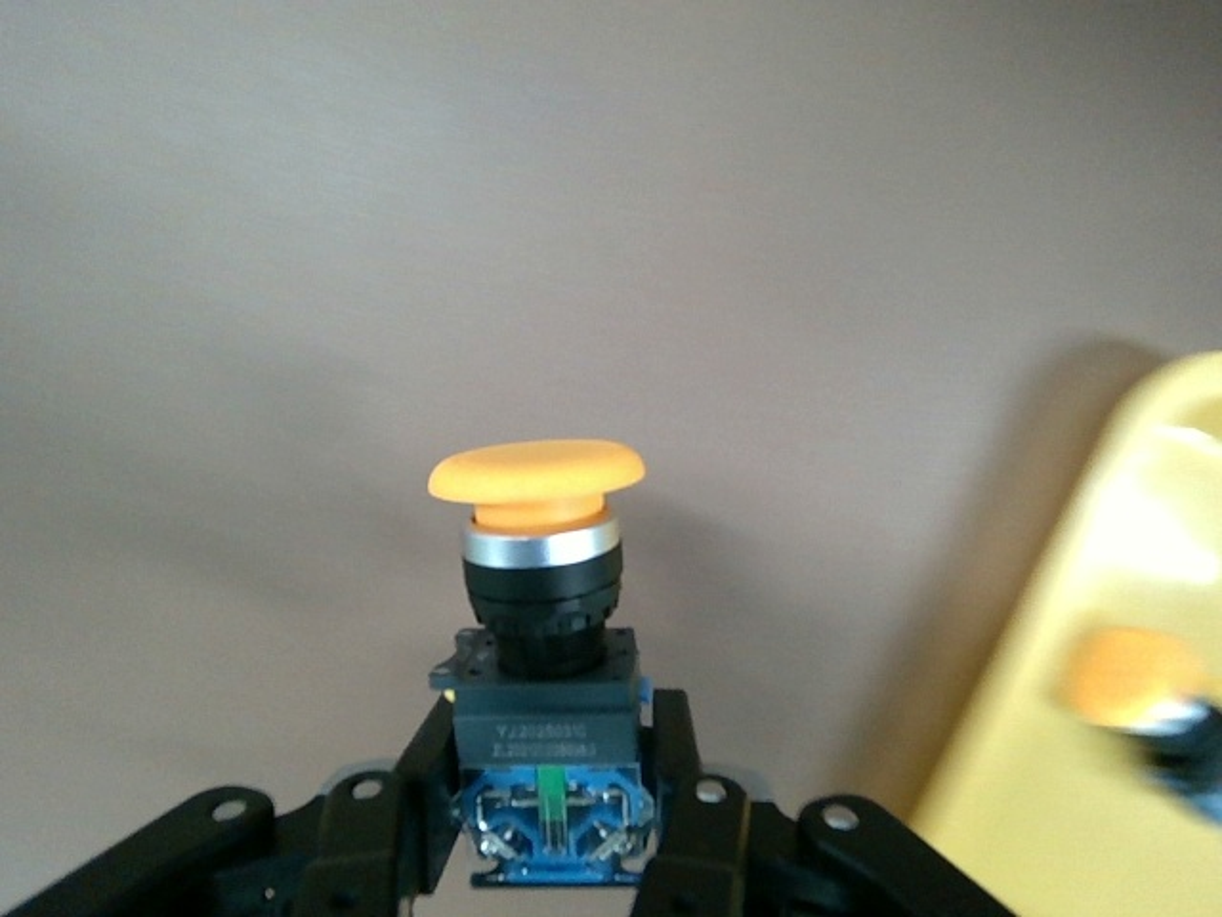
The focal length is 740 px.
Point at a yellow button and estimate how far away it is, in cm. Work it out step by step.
Location: (545, 486)
Endpoints: (432, 493), (638, 479)
Size in pixels = sqrt((638 - 432)^2 + (493 - 479)^2) = 206 px
Actual size ≈ 3.8 cm
Distance from the camera = focal length * actual size / size in pixels = 740 * 3.8 / 206 = 13.7 cm
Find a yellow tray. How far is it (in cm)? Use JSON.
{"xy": [1041, 803], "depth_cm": 28.3}
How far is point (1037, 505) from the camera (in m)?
0.268
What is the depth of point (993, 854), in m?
0.285
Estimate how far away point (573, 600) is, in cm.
13.0
